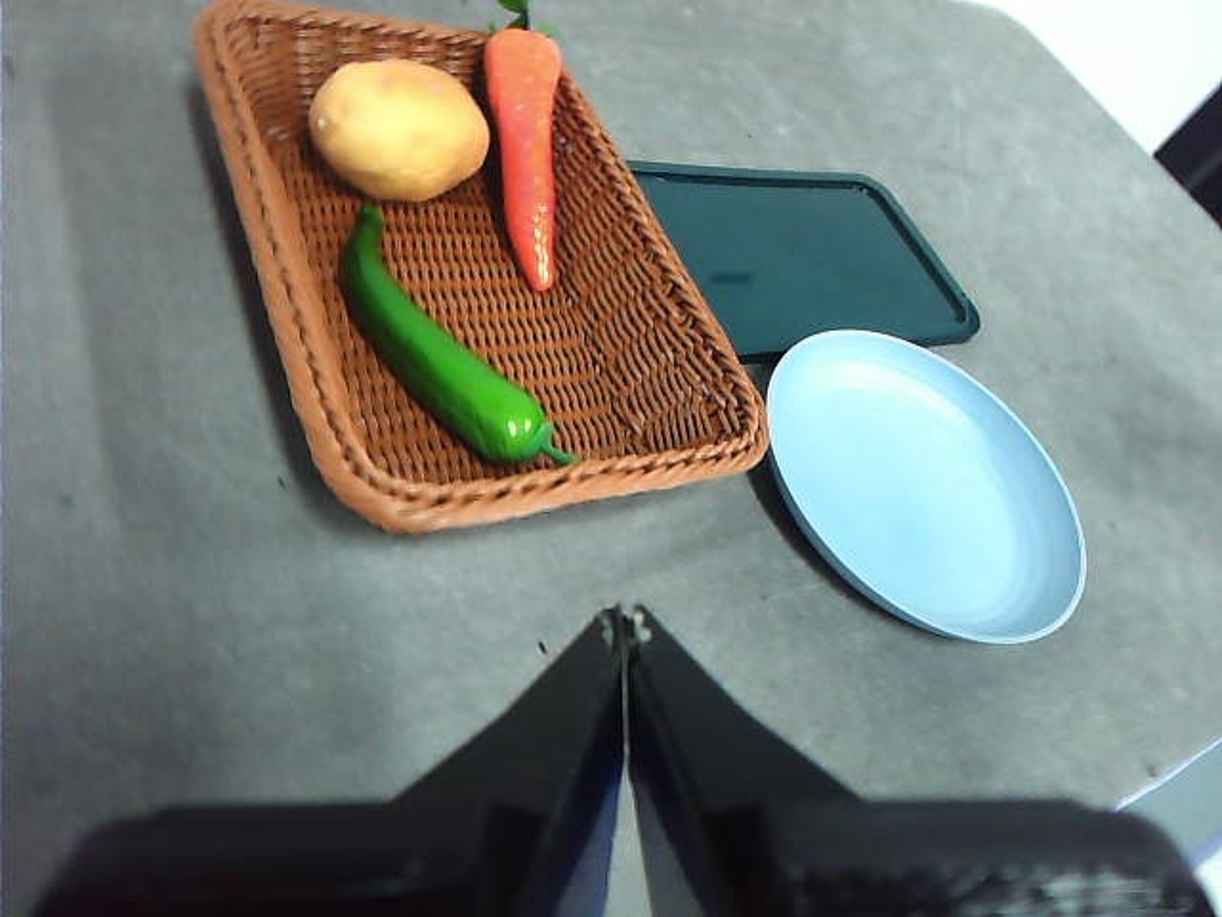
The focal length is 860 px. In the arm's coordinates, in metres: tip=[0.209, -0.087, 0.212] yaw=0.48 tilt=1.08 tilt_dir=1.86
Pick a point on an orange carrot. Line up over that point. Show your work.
Orange carrot: pixel (526, 140)
Spot straight below the gripper: below the image
Offset right in the image ≈ -0.006 m
Offset up in the image ≈ 0.354 m
Image right, in the arm's axes = (cos(yaw), sin(yaw)) = (cos(0.48), sin(0.48)) = (0.887, 0.462)
Image up, in the arm's axes = (-sin(yaw), cos(yaw)) = (-0.462, 0.887)
Move = offset right × image right + offset up × image up = -0.006 × (0.887, 0.462) + 0.354 × (-0.462, 0.887) = (-0.169, 0.311) m
Goal = tip + move = (0.209, -0.087) + (-0.169, 0.311) = (0.040, 0.224) m
Length of the move = √((-0.169)² + 0.311²) = 0.354 m
Lined up before moving (within 0.02 m)? 0.354 ≥ 0.02, so no
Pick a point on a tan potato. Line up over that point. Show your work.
Tan potato: pixel (398, 128)
Spot straight below the gripper: below the image
Offset right in the image ≈ -0.066 m
Offset up in the image ≈ 0.316 m
Image right, in the arm's axes = (cos(yaw), sin(yaw)) = (cos(0.48), sin(0.48)) = (0.887, 0.462)
Image up, in the arm's axes = (-sin(yaw), cos(yaw)) = (-0.462, 0.887)
Move = offset right × image right + offset up × image up = -0.066 × (0.887, 0.462) + 0.316 × (-0.462, 0.887) = (-0.205, 0.250) m
Goal = tip + move = (0.209, -0.087) + (-0.205, 0.250) = (0.004, 0.163) m
Length of the move = √((-0.205)² + 0.250²) = 0.323 m
Lined up before moving (within 0.02 m)? 0.323 ≥ 0.02, so no
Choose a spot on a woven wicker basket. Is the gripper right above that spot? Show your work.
Woven wicker basket: pixel (327, 402)
Spot straight below the gripper: below the image
Offset right in the image ≈ -0.062 m
Offset up in the image ≈ 0.154 m
Image right, in the arm's axes = (cos(yaw), sin(yaw)) = (cos(0.48), sin(0.48)) = (0.887, 0.462)
Image up, in the arm's axes = (-sin(yaw), cos(yaw)) = (-0.462, 0.887)
Move = offset right × image right + offset up × image up = -0.062 × (0.887, 0.462) + 0.154 × (-0.462, 0.887) = (-0.126, 0.108) m
Goal = tip + move = (0.209, -0.087) + (-0.126, 0.108) = (0.083, 0.021) m
Length of the move = √((-0.126)² + 0.108²) = 0.166 m
Lined up (within 0.02 m)? 0.166 ≥ 0.02, so no
